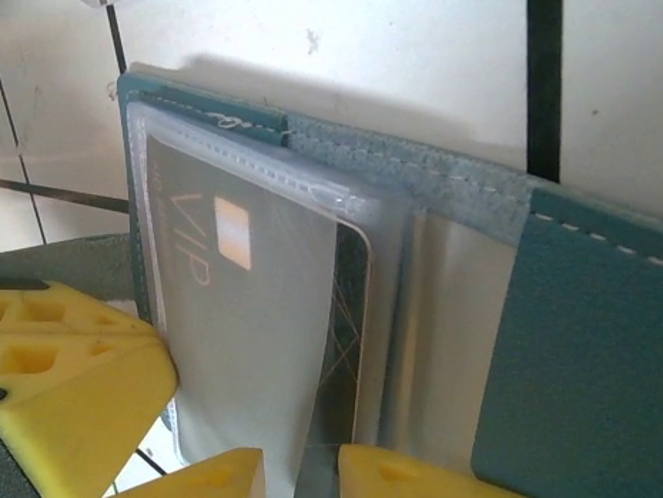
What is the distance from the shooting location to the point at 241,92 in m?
0.101

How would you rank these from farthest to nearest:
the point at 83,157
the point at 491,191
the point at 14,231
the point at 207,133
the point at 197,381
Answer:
the point at 14,231 → the point at 83,157 → the point at 197,381 → the point at 207,133 → the point at 491,191

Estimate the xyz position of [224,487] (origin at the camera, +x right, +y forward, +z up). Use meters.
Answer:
(-0.014, 0.074, -0.032)

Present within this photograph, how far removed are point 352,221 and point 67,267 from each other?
0.321 ft

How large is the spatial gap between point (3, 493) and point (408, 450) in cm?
7.7

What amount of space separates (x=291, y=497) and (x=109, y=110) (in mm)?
102

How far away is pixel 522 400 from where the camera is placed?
7.0cm

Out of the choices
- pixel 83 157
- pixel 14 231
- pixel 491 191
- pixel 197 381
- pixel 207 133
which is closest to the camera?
pixel 491 191

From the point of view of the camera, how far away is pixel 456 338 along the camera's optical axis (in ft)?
0.266

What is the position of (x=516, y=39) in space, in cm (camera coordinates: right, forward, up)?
(2.0, 6.4, 2.3)

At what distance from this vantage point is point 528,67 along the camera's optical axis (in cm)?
6.4

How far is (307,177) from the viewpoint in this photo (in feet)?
0.260

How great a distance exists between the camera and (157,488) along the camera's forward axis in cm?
7.2

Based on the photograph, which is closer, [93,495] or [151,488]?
[151,488]

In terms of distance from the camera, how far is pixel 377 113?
0.265 ft

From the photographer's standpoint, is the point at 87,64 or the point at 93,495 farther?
the point at 87,64

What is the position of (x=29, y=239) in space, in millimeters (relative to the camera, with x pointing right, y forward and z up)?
(-128, 230, 4)

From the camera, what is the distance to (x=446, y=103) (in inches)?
2.85

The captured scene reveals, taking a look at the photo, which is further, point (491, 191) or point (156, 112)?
point (156, 112)

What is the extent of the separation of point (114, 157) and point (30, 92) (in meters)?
0.057

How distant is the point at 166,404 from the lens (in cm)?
12.7

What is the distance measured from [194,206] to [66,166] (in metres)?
0.095
